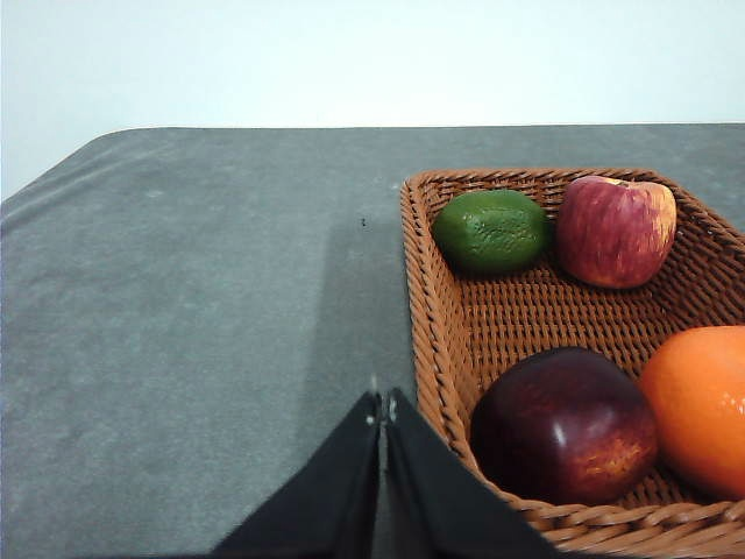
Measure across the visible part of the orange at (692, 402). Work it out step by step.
Physical size: about 6.5 cm
Edge pixels: (692, 328), (692, 481)
Apparent size = 481 - 328 = 153 px
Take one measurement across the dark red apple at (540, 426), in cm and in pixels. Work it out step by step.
Physical size: about 6.8 cm
Edge pixels: (470, 426), (654, 426)
Apparent size = 654 - 470 = 184 px
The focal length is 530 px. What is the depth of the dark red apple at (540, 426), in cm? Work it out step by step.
Depth = focal length * physical size / apparent size = 530 * 6.8 / 184 = 19.6 cm
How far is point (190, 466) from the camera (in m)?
0.254
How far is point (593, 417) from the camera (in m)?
0.189
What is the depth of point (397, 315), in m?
0.355
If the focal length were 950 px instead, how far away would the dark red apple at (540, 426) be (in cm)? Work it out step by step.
Depth = focal length * physical size / apparent size = 950 * 6.8 / 184 = 35.1 cm
